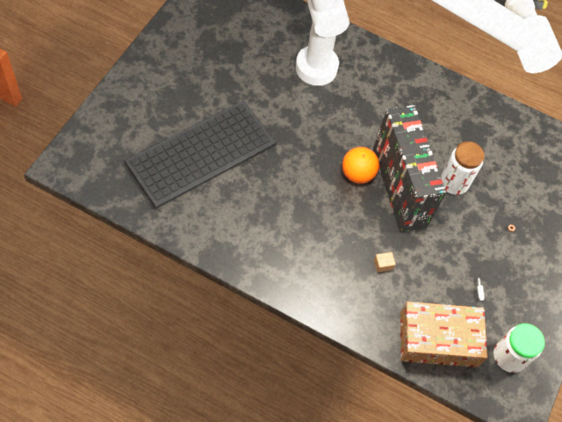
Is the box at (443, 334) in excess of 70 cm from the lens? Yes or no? Yes.
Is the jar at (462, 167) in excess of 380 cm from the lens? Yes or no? No.
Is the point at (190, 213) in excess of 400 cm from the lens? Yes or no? No.
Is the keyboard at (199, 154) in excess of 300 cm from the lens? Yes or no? No.
